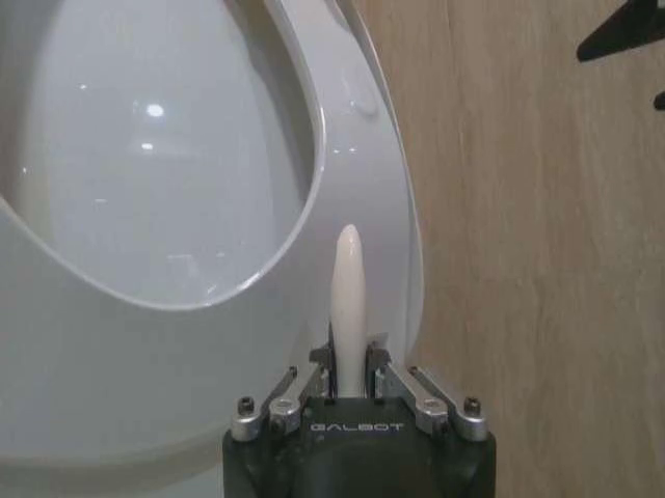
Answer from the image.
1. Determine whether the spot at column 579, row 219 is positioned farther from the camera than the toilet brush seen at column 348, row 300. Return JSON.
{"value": true}
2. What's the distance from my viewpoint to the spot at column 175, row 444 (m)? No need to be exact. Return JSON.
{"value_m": 0.18}
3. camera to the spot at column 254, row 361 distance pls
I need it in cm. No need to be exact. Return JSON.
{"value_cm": 20}
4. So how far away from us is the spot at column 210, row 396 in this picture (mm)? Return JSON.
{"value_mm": 187}
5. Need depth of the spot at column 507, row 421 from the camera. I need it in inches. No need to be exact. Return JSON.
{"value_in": 20}
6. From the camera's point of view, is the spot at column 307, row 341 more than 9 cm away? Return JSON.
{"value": true}
